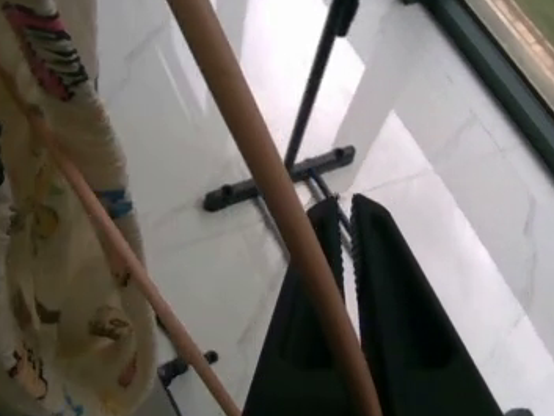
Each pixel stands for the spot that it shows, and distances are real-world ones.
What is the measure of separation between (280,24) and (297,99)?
11.66 inches

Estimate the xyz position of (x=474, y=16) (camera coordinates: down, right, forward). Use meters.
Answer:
(-0.610, 0.631, 1.599)

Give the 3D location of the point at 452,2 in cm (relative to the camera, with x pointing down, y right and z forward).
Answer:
(-66.2, 56.8, 162.2)

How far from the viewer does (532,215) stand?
136.6 cm

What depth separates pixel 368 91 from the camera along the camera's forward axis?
1483 millimetres

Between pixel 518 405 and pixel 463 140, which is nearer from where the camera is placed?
pixel 518 405

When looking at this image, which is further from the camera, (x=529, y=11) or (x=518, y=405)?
(x=529, y=11)

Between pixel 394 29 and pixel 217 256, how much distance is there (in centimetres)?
100.7

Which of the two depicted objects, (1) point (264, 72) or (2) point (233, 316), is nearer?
(2) point (233, 316)

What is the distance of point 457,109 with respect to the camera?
4.994ft

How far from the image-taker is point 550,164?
4.682ft

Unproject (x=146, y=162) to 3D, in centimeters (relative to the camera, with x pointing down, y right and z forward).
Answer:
(-10.7, -30.5, 121.8)

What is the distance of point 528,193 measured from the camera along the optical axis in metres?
1.407

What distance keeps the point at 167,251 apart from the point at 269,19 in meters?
0.823

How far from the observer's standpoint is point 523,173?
1.438m

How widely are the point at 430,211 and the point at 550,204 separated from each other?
38.1 cm

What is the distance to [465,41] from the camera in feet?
5.201

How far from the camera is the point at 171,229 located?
1.144 meters

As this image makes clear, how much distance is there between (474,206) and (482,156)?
184 mm

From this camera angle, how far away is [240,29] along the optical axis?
59.37 inches

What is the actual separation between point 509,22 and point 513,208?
0.580 meters
